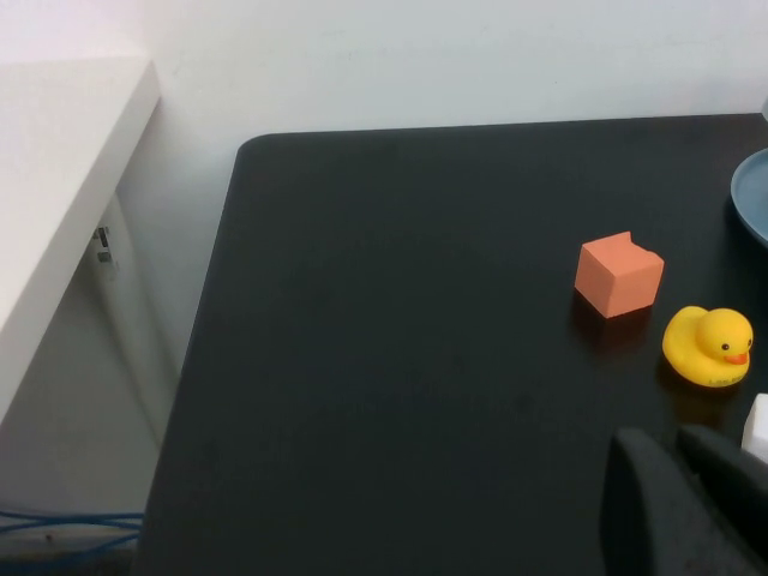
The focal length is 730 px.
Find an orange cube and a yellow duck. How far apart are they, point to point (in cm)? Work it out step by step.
Orange cube: pixel (617, 275), depth: about 47.1 cm
Yellow duck: pixel (705, 345), depth: about 43.4 cm
Difference across the image: about 5.8 cm
Depth difference = 47.1 - 43.4 = 3.7 cm
Distance = sqrt(difference across the image^2 + depth difference^2) = sqrt(5.8^2 + 3.7^2) = 6.9 cm
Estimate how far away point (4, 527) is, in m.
1.188
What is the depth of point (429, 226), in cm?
58.0
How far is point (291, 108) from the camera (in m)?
0.711
